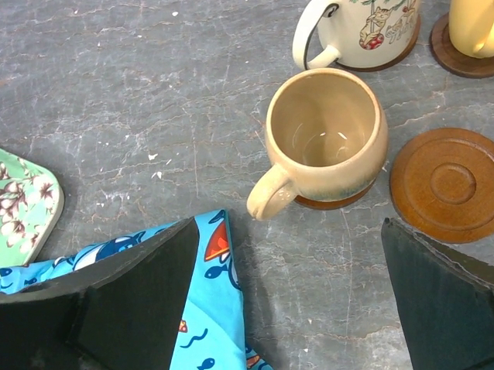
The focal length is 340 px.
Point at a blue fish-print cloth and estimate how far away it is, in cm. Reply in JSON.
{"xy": [210, 347], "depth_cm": 25.8}
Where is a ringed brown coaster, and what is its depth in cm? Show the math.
Position in the image: (452, 173)
Edge pixels: (454, 128), (454, 242)
Size in the image = 242 - 128 = 114 px
Real size ≈ 10.8 cm
Distance = focal length * real size / size in the image = 340 * 10.8 / 114 = 32.2 cm
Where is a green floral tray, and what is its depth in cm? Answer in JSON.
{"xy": [15, 196], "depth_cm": 38.7}
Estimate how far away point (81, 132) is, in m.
0.404
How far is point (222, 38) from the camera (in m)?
0.410
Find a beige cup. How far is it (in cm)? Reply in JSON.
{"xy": [327, 125], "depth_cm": 32.3}
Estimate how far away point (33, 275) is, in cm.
33.2
